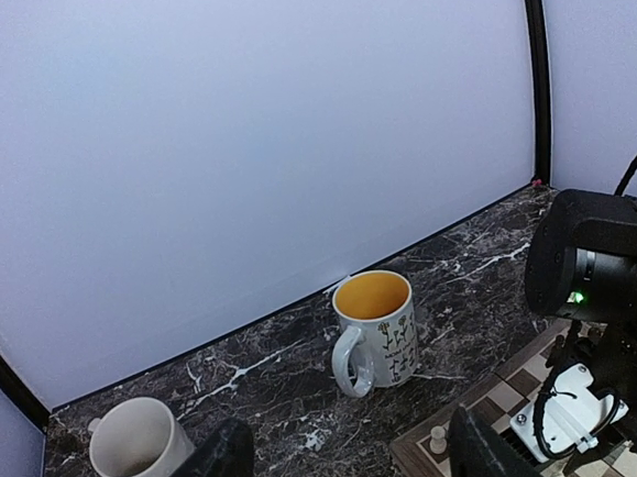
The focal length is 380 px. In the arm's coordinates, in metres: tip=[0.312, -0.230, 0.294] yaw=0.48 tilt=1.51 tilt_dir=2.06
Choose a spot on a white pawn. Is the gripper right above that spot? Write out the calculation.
White pawn: at (441, 441)
Going straight down, the gripper lands: below the picture
Offset right in the picture ≈ 0.023 m
Offset up in the picture ≈ -0.008 m (measured in the arm's xy plane; from this camera angle, the point appears above the landing spot)
Picture right, in the arm's axes = (cos(yaw), sin(yaw)) = (cos(0.48), sin(0.48)) = (0.887, 0.462)
Picture up, in the arm's axes = (-sin(yaw), cos(yaw)) = (-0.462, 0.887)
Move = offset right · picture right + offset up · picture up = 0.023 · (0.887, 0.462) + (-0.008) · (-0.462, 0.887) = (0.024, 0.004) m
Target = tip + move = (0.312, -0.230) + (0.024, 0.004) = (0.336, -0.226) m
Distance to move = √(0.024² + 0.004²) = 0.024 m
Lined up (within 0.02 m)? 0.024 ≥ 0.02, so no
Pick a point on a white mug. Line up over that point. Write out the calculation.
White mug: at (372, 303)
Going straight down, the gripper lands: below the picture
Offset right in the picture ≈ -0.005 m
Offset up in the picture ≈ 0.299 m
Picture right, in the arm's axes = (cos(yaw), sin(yaw)) = (cos(0.48), sin(0.48)) = (0.887, 0.462)
Picture up, in the arm's axes = (-sin(yaw), cos(yaw)) = (-0.462, 0.887)
Move = offset right · picture right + offset up · picture up = -0.005 · (0.887, 0.462) + 0.299 · (-0.462, 0.887) = (-0.143, 0.263) m
Target = tip + move = (0.312, -0.230) + (-0.143, 0.263) = (0.169, 0.033) m
Distance to move = √((-0.143)² + 0.263²) = 0.299 m
Lined up to begin with (within 0.02 m)? 0.299 ≥ 0.02, so no
